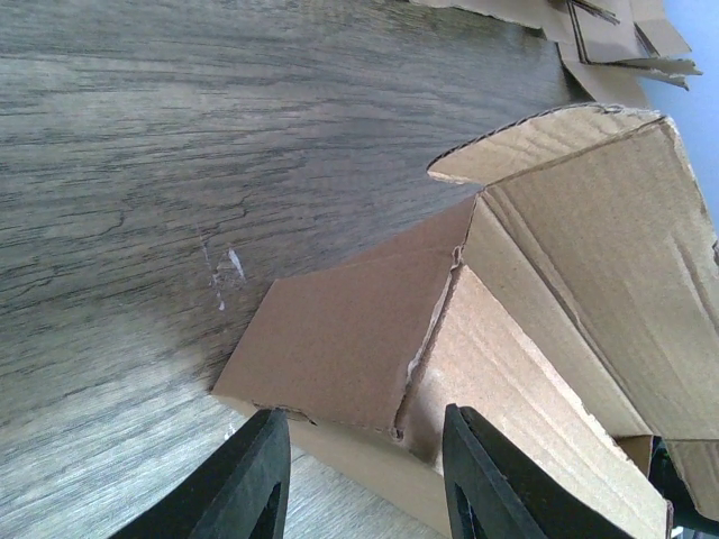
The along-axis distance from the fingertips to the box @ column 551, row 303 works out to 63 mm.
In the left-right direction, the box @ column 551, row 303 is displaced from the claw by 65 mm to the right.
